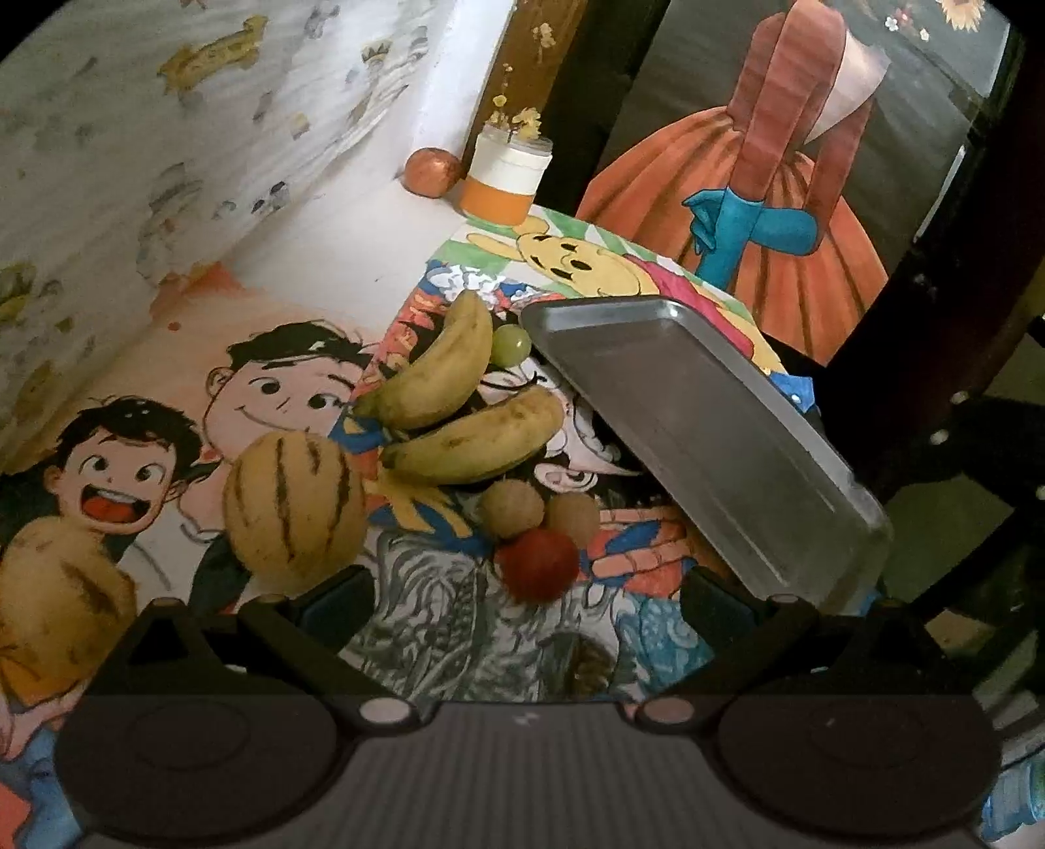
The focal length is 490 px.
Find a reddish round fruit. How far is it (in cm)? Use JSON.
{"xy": [432, 171], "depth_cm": 45.4}
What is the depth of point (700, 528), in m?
0.233
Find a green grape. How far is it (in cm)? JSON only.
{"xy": [511, 345], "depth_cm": 28.7}
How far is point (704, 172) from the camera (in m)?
0.648
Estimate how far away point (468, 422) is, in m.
0.204
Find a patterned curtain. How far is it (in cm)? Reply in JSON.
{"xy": [164, 162], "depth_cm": 13.5}
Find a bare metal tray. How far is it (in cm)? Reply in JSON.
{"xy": [706, 430], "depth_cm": 31.5}
